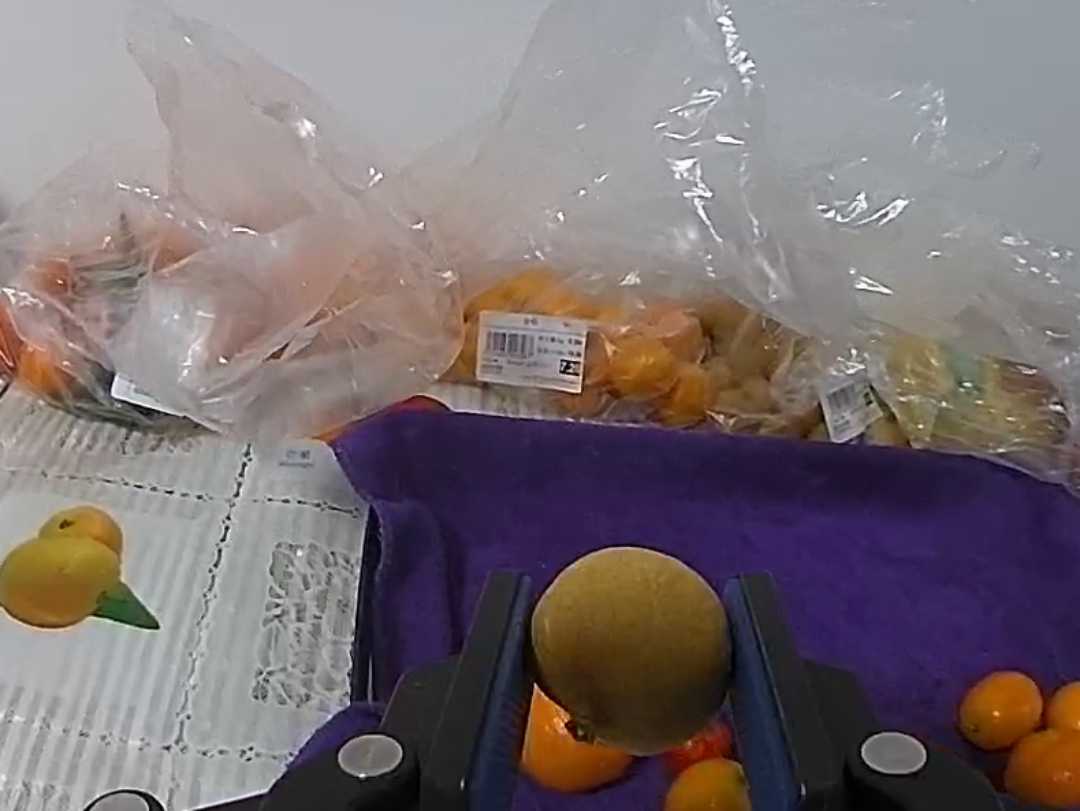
In the picture, would the fruit near (629, 632) be moved right or left to get to the purple towel near (926, 570)?
[1] left
[2] right
[2] right
Is the fruit near (629, 632) under 2 inches across?
[1] Yes
[2] No
[1] Yes
From the camera's viewpoint, does the purple towel near (926, 570) sit closer or farther than the fruit near (629, 632)?
[1] closer
[2] farther
[2] farther
